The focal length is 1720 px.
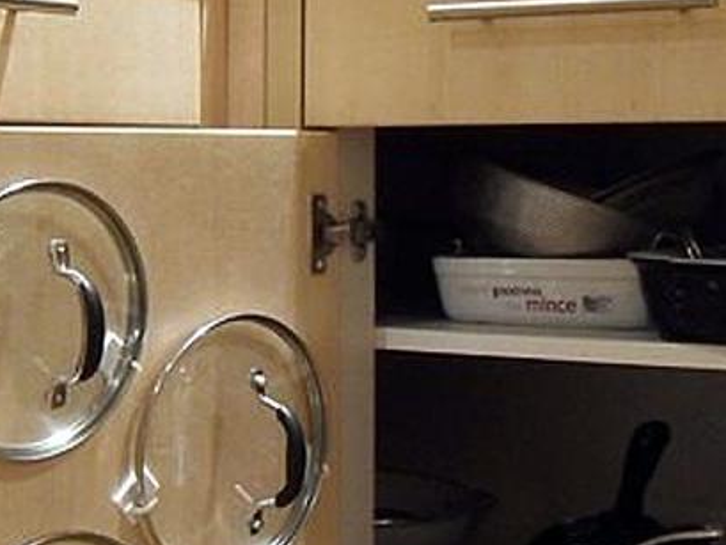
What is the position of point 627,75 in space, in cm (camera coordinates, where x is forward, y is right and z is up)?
(119, 18, 14)

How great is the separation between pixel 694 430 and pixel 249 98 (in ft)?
1.94

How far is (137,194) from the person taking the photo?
3.78 ft

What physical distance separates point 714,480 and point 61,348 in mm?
772

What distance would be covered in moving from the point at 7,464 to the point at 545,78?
1.50 ft

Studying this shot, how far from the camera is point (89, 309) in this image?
1.11 m

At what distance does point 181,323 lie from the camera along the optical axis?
3.93ft

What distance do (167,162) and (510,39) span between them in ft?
0.86

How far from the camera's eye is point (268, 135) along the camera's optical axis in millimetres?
1259

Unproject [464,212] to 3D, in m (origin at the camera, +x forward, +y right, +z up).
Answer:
(1.49, 0.09, 0.05)

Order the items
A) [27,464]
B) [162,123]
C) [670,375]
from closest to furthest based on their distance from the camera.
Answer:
[27,464] → [162,123] → [670,375]

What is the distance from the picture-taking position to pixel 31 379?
3.59 ft

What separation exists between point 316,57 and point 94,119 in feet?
0.60

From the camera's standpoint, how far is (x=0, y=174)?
1.06 m

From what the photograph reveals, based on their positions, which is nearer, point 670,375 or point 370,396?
point 370,396

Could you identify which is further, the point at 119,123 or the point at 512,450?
the point at 512,450

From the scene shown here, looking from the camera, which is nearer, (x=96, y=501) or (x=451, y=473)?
(x=96, y=501)

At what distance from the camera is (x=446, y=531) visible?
1583mm

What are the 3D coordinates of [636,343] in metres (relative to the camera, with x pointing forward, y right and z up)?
(1.27, 0.20, -0.05)

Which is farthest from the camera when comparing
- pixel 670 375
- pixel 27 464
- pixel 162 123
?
pixel 670 375

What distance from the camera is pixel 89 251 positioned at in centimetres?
113

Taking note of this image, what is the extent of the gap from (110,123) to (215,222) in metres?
0.11

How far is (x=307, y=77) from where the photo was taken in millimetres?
1319
